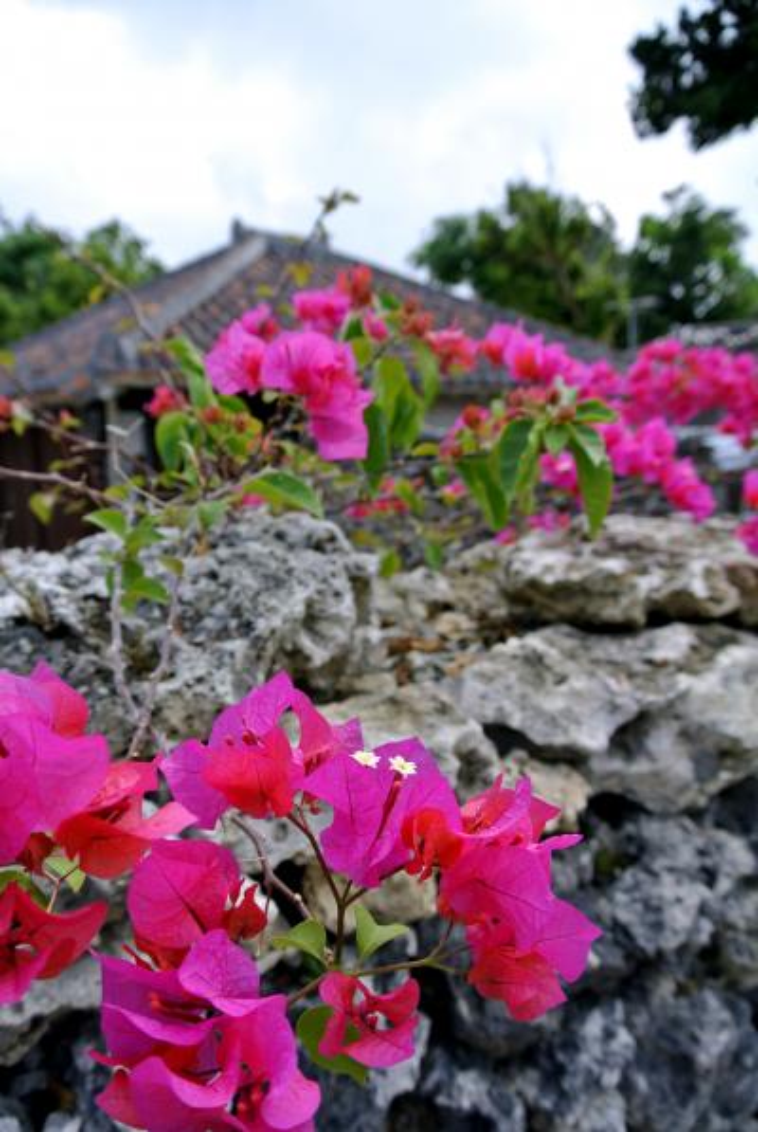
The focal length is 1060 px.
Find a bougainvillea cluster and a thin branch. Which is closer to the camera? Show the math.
Bougainvillea cluster: pixel (480, 427), depth ≈ 104.4 cm
Thin branch: pixel (158, 674), depth ≈ 71.0 cm
Depths: 71.0 < 104.4
Closer: thin branch
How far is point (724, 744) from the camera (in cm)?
97.6
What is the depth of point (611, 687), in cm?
97.3
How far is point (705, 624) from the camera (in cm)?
111.6
